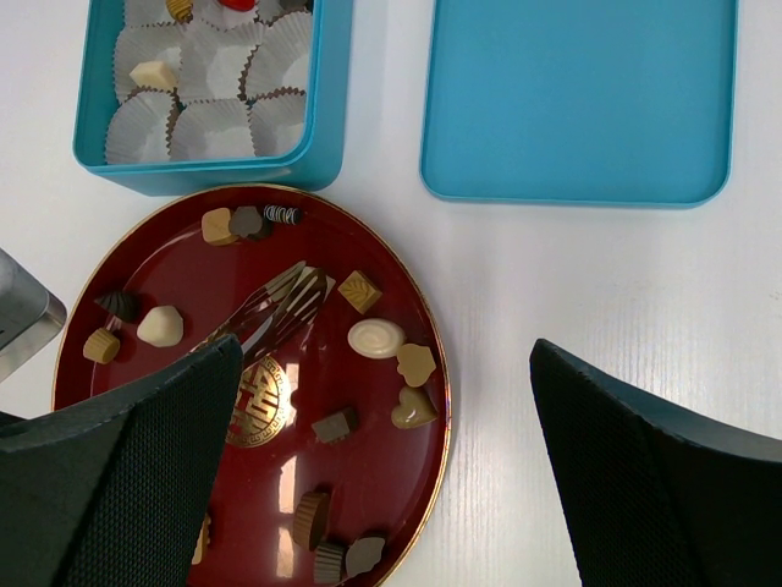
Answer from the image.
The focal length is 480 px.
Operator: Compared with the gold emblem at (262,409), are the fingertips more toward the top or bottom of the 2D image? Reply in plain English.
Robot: The fingertips are nearer the top of the 2D image than the gold emblem at (262,409).
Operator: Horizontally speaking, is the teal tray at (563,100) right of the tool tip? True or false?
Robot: true
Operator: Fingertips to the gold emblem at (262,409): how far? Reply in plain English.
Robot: The gold emblem at (262,409) is located 221 mm from the end effector's fingertips.
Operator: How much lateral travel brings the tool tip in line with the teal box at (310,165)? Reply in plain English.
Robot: Measured sideways from the fingers, the position of the teal box at (310,165) is 53 mm to the left.
